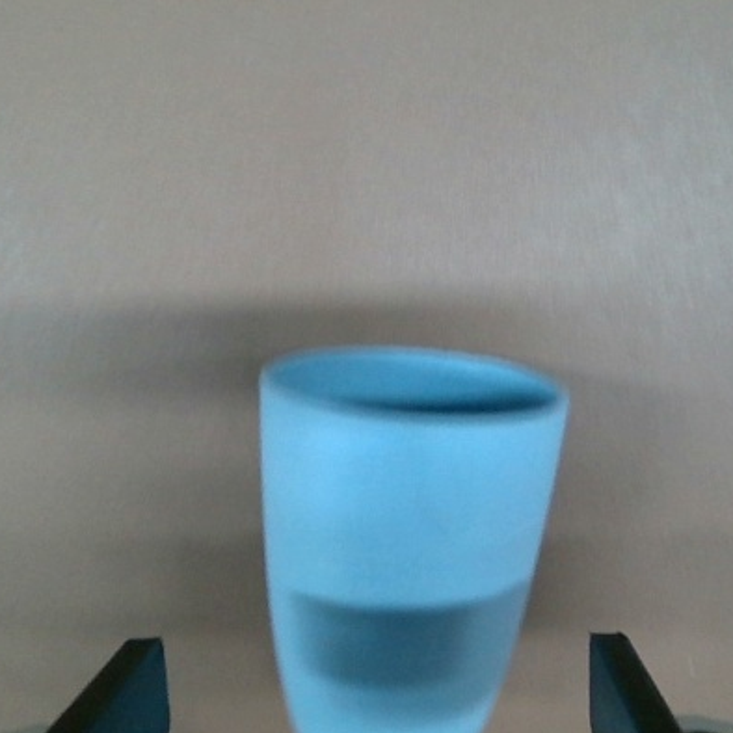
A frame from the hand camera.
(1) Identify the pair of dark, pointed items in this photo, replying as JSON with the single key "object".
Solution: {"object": "gripper fingers"}
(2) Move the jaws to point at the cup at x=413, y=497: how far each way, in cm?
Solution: 0.8 centimetres to the right, then 3.6 centimetres up
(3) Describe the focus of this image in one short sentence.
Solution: The image is slightly soft and blurry.
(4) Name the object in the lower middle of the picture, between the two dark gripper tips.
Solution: It is a light blue cup.
